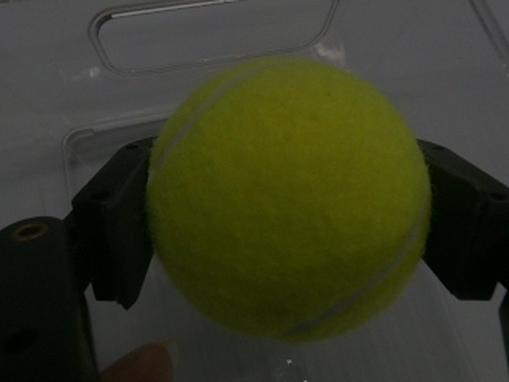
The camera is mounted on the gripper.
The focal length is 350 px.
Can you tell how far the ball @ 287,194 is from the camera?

71 mm from the camera.

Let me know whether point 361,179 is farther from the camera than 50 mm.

yes

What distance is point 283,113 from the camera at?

The depth is 73 mm.

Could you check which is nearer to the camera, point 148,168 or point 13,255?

Point 13,255 is closer to the camera.

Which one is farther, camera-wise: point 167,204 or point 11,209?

That's point 11,209.

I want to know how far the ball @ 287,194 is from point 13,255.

Around 55 mm, point to point.

